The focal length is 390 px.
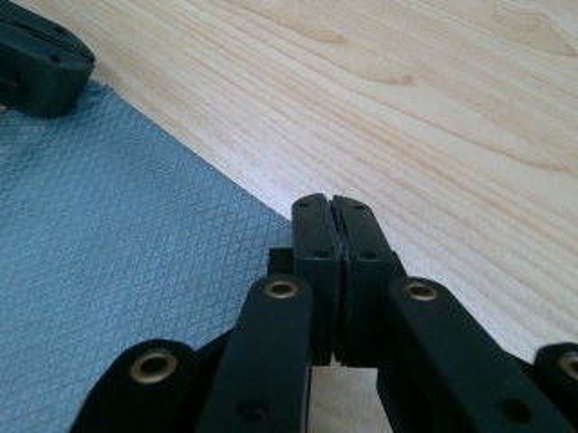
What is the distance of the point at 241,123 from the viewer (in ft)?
0.46

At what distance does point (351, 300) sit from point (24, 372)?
3.31 inches

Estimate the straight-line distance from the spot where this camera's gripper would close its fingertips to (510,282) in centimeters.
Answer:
5.8

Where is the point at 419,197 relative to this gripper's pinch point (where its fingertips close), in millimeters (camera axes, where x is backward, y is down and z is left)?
(-17, -13, -32)

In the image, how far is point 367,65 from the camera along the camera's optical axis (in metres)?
0.15

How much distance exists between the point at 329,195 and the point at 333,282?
0.183ft

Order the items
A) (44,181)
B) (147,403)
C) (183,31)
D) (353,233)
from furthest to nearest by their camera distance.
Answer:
(183,31) → (44,181) → (353,233) → (147,403)

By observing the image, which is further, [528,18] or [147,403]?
[528,18]

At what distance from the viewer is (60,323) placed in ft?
0.34

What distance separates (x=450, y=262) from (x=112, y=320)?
3.75 inches

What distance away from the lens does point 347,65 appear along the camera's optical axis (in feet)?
0.51

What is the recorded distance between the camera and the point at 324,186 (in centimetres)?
12.9

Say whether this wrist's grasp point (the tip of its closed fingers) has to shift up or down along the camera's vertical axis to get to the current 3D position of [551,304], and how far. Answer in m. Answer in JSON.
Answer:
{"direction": "down", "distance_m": 0.020}

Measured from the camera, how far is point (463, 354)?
54 millimetres

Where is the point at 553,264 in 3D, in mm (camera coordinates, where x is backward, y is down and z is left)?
(-120, 15, -82)

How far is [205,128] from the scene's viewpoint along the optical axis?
138mm

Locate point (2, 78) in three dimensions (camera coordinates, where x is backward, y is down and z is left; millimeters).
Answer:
(-112, -39, 82)

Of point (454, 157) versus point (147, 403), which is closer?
point (147, 403)

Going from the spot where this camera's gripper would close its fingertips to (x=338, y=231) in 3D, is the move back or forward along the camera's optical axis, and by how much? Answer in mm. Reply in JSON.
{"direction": "back", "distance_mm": 25}

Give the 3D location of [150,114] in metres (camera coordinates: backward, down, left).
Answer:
(-0.140, -0.036, 0.049)

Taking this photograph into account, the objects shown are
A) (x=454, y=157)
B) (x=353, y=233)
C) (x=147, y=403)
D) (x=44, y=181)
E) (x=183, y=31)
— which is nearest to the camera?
(x=147, y=403)

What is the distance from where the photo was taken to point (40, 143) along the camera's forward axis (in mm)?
128

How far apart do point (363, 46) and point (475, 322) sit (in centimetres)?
13.2

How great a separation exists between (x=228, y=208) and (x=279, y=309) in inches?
1.87

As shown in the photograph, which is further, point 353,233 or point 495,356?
point 353,233

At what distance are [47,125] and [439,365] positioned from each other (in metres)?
0.14

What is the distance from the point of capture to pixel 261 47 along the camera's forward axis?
15.7 cm
